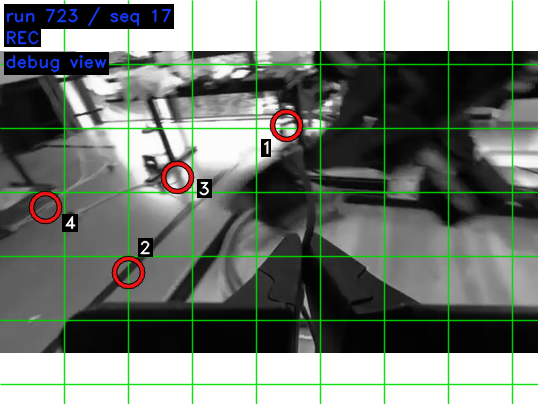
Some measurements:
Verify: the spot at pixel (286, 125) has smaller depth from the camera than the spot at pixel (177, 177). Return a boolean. False
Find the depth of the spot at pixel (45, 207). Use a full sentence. In camera coordinates, the spot at pixel (45, 207) has a depth of 2.58 metres.
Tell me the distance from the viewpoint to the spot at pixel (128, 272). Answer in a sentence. The camera's distance to the spot at pixel (128, 272) comes out to 1.74 metres.
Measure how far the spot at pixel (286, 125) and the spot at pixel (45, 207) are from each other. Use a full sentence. Taking depth into account, the spot at pixel (286, 125) and the spot at pixel (45, 207) are 2.50 metres apart.
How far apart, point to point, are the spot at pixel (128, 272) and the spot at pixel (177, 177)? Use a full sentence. Measured point to point, the spot at pixel (128, 272) and the spot at pixel (177, 177) are 1.18 metres apart.
